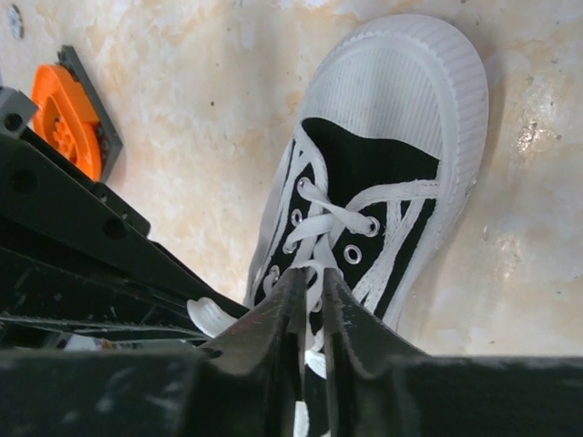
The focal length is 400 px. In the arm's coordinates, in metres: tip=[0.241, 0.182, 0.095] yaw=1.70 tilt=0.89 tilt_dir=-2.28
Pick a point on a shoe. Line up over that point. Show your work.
Shoe: at (374, 179)
Where the gripper would land: (356, 255)
Gap right in the image ≈ 0.003 m
Gap up in the image ≈ 0.032 m
Image right, in the arm's axes = (cos(yaw), sin(yaw)) = (cos(1.70), sin(1.70)) = (-0.129, 0.992)
Image up, in the arm's axes = (-sin(yaw), cos(yaw)) = (-0.992, -0.129)
Move = gap right × image right + gap up × image up = 0.003 × (-0.129, 0.992) + 0.032 × (-0.992, -0.129) = (-0.032, -0.001) m
Target = tip + move = (0.241, 0.182) + (-0.032, -0.001) = (0.209, 0.181) m
Distance to move = √((-0.032)² + (-0.001)²) = 0.032 m
Lined up to begin with (within 0.02 m)? 0.032 ≥ 0.02, so no
